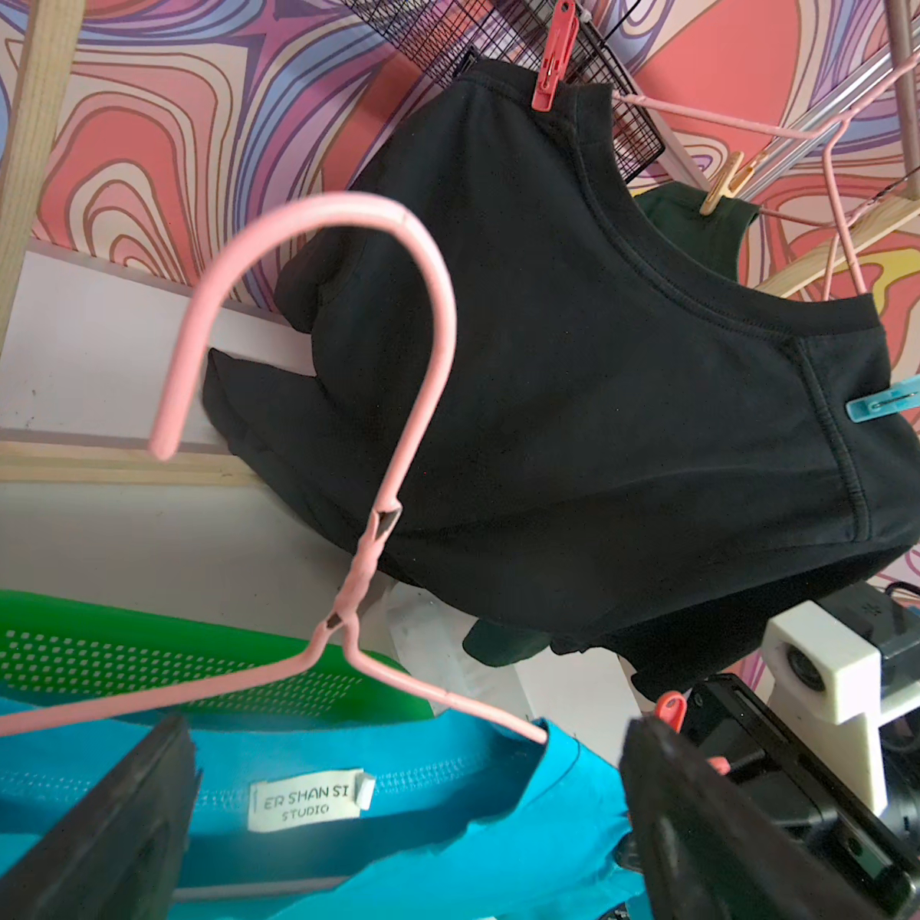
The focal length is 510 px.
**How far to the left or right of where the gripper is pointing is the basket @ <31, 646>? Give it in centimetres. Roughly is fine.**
22 centimetres left

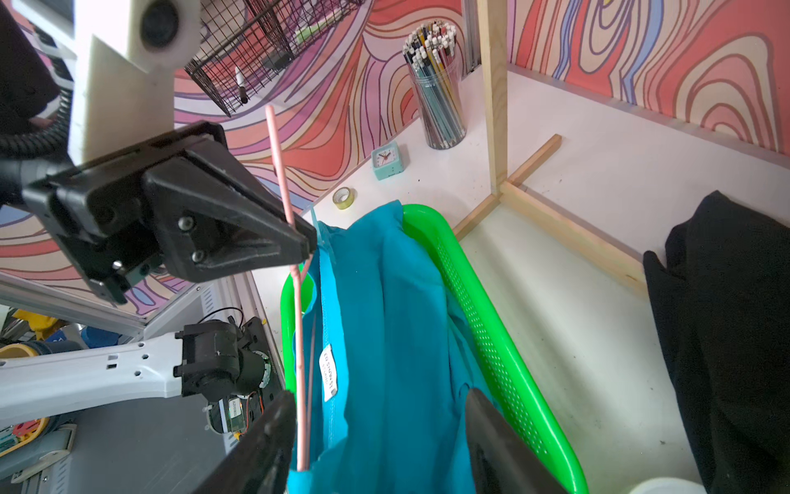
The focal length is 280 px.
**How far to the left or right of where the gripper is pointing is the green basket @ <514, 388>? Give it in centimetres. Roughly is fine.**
13 centimetres right

